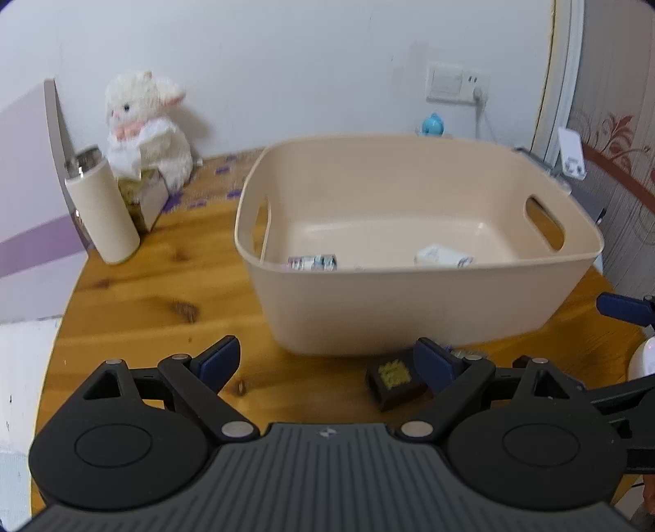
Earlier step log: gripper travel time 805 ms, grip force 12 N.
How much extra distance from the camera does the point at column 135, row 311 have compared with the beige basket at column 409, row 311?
0.100 meters
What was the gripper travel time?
The gripper travel time was 805 ms.
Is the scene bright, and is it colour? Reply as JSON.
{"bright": true, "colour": true}
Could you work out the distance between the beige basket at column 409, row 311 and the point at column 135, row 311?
0.287 meters
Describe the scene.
A large beige plastic basket with cut-out handles sits on a knotty wooden tabletop against a white wall, with a couple of small items inside it. A white plush toy, a tissue pack and a pale bottle stand to the left. Black gripper jaws with blue pads reach in from the bottom of the view.
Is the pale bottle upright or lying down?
The pale bottle is standing upright, though it looks tilted in the view.
